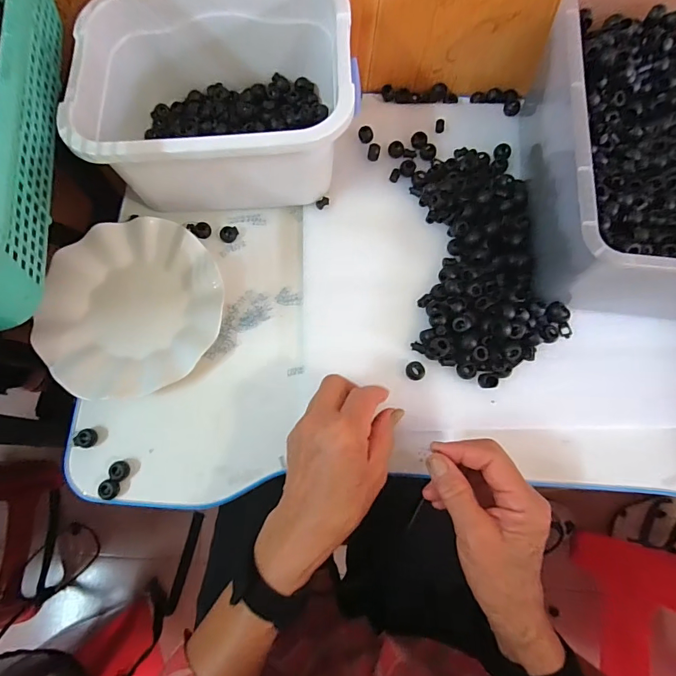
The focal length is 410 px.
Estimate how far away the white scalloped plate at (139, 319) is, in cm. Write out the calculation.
Edge pixels: (33, 317), (223, 317)
Actual span ≈ 19.1 cm
Span in pixels = 223 − 33 = 190 px
Depth = focal length × actual span ÷ span in pixels = 410 × 19.1 ÷ 190 = 41.2 cm
